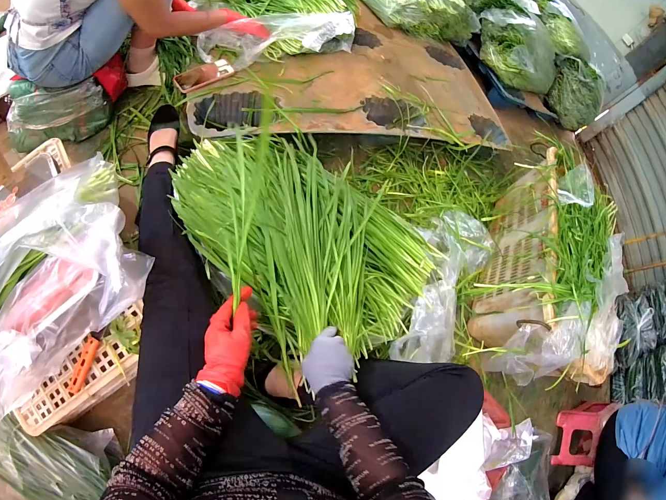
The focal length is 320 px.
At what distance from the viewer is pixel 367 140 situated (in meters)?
0.945

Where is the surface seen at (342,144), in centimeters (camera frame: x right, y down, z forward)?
(3.6, -33.1, 96.4)

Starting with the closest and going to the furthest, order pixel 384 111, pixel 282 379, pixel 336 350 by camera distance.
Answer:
pixel 336 350, pixel 282 379, pixel 384 111

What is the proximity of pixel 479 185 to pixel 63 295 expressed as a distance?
123.4 centimetres

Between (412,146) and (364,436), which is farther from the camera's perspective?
(412,146)

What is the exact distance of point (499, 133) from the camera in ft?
3.543

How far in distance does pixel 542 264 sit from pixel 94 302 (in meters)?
0.944

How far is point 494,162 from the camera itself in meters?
1.182

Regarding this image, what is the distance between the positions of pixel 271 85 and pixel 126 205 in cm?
50.5

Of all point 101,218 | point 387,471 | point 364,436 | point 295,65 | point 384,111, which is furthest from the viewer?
point 384,111

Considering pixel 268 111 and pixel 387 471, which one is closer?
pixel 387 471

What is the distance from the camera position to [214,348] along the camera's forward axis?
39.6 centimetres

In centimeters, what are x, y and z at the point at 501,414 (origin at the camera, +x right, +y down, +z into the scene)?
(49.0, 43.8, 71.1)

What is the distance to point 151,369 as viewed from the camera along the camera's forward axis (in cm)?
41.0

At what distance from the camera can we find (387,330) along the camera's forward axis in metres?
0.643

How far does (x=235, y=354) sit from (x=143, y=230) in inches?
13.80

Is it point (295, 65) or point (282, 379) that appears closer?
point (282, 379)

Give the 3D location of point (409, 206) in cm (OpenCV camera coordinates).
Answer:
(23.3, -13.2, 94.1)

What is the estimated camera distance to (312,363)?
0.481 m

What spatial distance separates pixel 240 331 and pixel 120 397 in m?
0.418

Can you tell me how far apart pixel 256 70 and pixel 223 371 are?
0.795 m

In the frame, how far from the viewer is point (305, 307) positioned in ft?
1.861

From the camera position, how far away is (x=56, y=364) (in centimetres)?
29.0
